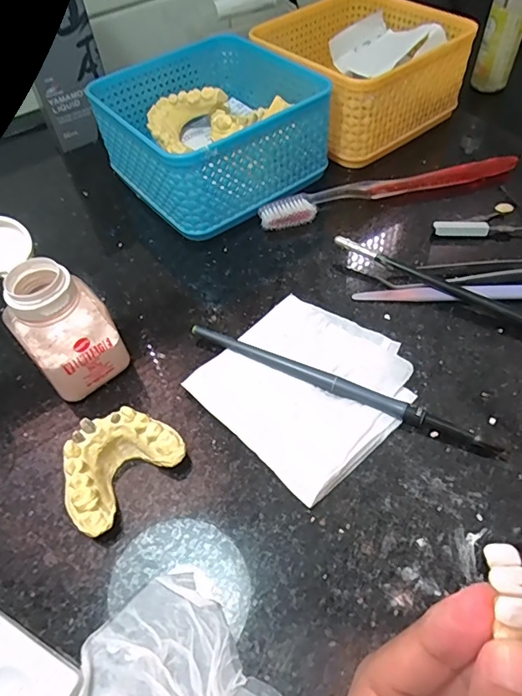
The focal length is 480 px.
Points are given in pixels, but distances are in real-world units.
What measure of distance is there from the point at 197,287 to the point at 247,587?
0.173m

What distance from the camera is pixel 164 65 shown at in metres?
0.355

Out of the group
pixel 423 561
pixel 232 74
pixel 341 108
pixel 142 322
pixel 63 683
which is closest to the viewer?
pixel 63 683

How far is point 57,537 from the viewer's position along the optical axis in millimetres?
209

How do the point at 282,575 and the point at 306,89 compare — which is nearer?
the point at 282,575

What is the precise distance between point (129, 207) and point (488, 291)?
25.0 cm

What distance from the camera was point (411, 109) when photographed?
0.351 metres

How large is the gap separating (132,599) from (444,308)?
217mm

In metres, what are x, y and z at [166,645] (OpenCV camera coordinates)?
(-0.036, 0.114, 0.182)

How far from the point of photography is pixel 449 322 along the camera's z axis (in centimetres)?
26.8

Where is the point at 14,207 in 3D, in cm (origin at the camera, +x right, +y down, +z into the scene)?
(-18.2, -10.4, 35.2)

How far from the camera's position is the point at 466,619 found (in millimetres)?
130

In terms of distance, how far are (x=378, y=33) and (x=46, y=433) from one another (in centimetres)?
40.6

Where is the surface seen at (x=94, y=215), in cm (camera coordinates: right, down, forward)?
(-12.1, -9.7, 34.6)

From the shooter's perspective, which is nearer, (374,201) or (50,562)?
(50,562)

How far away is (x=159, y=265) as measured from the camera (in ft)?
1.015

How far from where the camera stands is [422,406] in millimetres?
237

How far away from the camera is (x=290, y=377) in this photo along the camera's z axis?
0.250 metres

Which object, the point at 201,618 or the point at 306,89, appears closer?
the point at 201,618

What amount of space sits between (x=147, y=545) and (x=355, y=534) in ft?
0.294

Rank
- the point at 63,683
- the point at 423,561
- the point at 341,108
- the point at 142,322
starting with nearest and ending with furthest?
1. the point at 63,683
2. the point at 423,561
3. the point at 142,322
4. the point at 341,108

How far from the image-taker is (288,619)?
0.185 meters

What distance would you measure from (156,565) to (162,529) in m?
0.014
